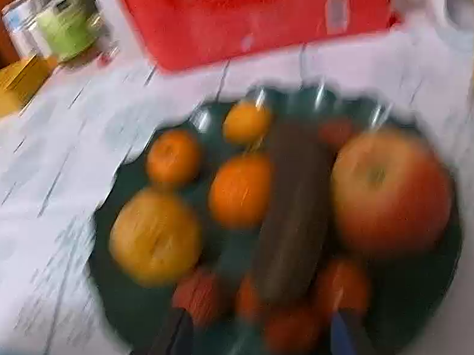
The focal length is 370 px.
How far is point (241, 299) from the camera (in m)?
0.190
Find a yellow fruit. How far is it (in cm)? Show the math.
Pixel: (154, 239)
Edge pixels: (124, 271), (188, 207)
Span in pixels = √((188 − 124)² + (271 − 207)²) = 91 px
Physical span ≈ 5.3 cm
Depth = focal length × physical span / span in pixels = 370 × 5.3 / 91 = 21.5 cm
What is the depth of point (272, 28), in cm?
34.8
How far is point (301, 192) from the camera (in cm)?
18.0
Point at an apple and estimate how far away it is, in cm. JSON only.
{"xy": [389, 182], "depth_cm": 17.1}
